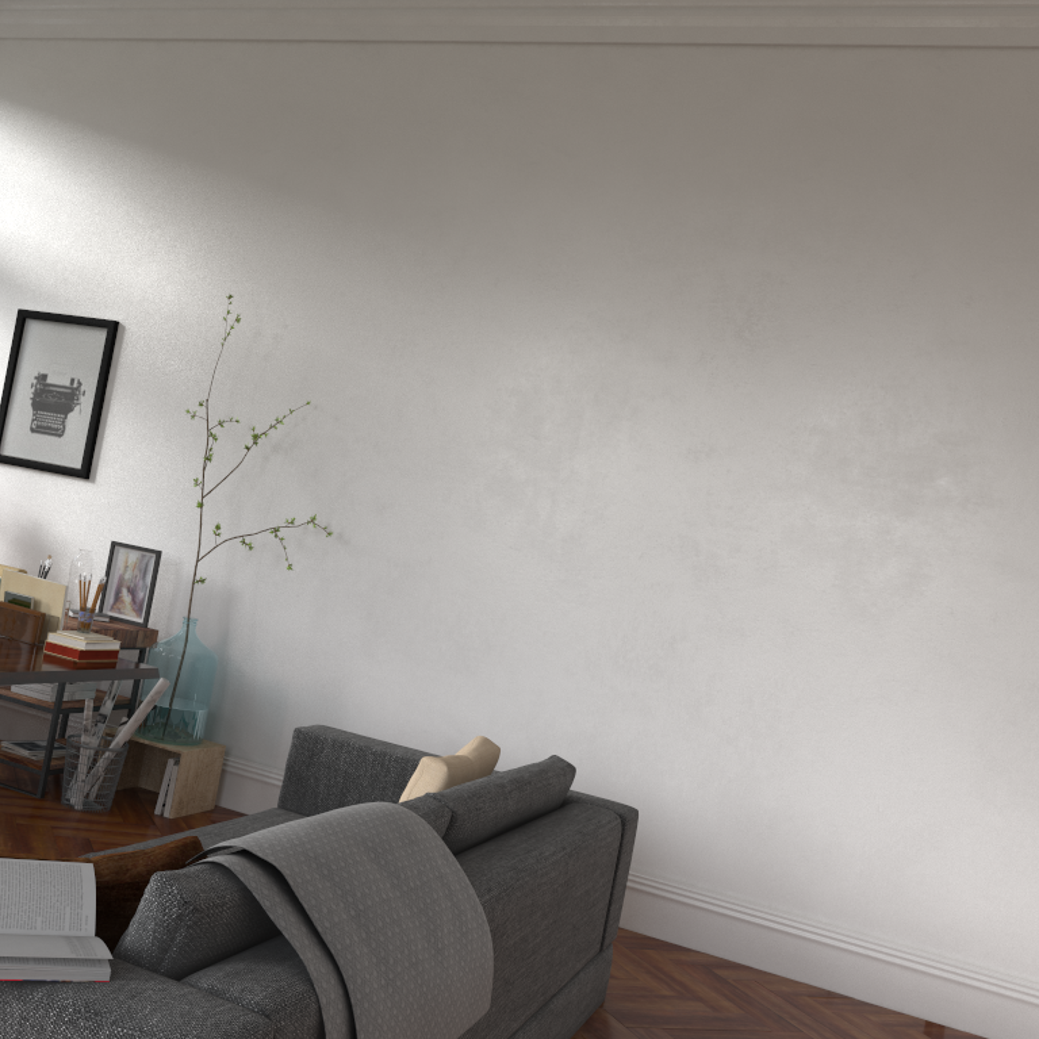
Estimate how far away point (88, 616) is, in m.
5.576
